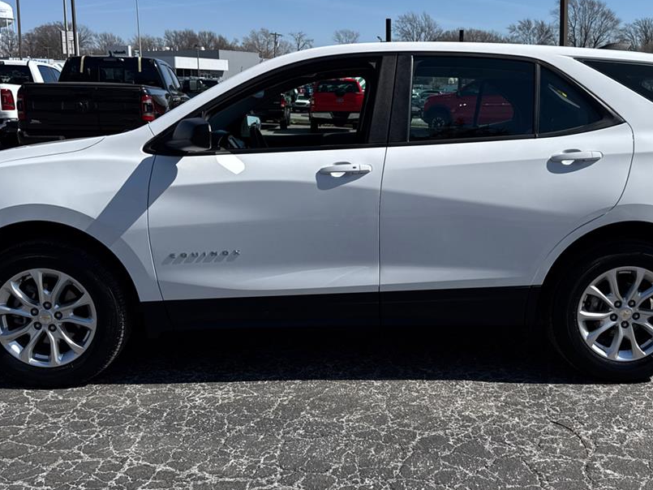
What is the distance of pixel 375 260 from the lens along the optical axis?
4.28 metres

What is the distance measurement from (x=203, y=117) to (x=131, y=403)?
60.6 inches

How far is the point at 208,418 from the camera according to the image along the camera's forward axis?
13.4 ft

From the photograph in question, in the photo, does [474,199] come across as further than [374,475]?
Yes

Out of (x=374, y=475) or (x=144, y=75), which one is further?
(x=144, y=75)

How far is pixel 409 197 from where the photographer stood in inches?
166

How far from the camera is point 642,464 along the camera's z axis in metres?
3.50

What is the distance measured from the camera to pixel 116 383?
4.59 metres

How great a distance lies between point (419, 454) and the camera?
3.63 m

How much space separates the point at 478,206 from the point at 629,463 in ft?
4.75

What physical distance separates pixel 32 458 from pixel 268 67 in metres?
2.25

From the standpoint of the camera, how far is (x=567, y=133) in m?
4.29

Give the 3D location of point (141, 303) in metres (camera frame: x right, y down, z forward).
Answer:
(-0.97, 0.30, 4.38)

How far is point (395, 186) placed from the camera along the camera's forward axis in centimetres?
421

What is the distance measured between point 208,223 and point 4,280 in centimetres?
111

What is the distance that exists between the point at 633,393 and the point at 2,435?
3.18 metres

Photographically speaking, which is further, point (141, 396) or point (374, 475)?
point (141, 396)

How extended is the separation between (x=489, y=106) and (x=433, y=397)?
5.18ft

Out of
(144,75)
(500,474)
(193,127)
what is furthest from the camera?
(144,75)

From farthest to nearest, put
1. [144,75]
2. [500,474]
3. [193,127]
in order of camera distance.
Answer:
[144,75]
[193,127]
[500,474]

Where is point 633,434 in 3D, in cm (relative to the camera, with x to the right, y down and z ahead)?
(145, 89, 380)

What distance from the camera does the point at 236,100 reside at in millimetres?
4390

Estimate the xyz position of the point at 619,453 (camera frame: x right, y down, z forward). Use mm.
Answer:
(1311, 931, 3610)
